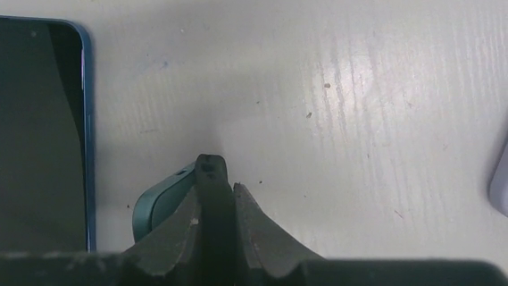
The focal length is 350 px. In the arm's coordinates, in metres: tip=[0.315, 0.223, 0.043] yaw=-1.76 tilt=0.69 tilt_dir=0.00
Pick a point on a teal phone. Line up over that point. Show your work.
Teal phone: pixel (157, 204)
Where the gripper would land: (231, 170)
Offset right in the image ≈ -0.024 m
Offset up in the image ≈ -0.003 m
Image right, in the arm's axes = (cos(yaw), sin(yaw)) = (cos(-1.76), sin(-1.76)) = (-0.188, -0.982)
Image up, in the arm's axes = (-sin(yaw), cos(yaw)) = (0.982, -0.188)
Move = offset right × image right + offset up × image up = -0.024 × (-0.188, -0.982) + (-0.003) × (0.982, -0.188) = (0.002, 0.024) m
Target = tip + move = (0.315, 0.223) + (0.002, 0.024) = (0.317, 0.247) m
Length of the move = √(0.002² + 0.024²) = 0.024 m
Lined up before moving (within 0.02 m)? 0.024 ≥ 0.02, so no
